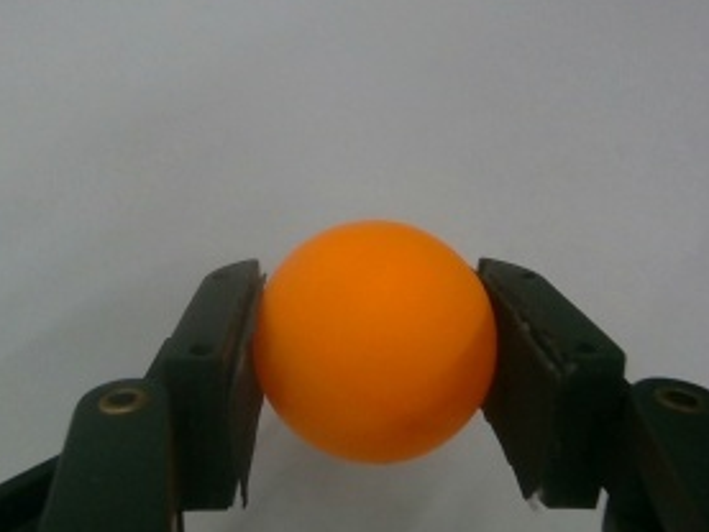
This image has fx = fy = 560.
the orange ball at x=374, y=341 distance from the spot at pixel x=610, y=372: 28 mm
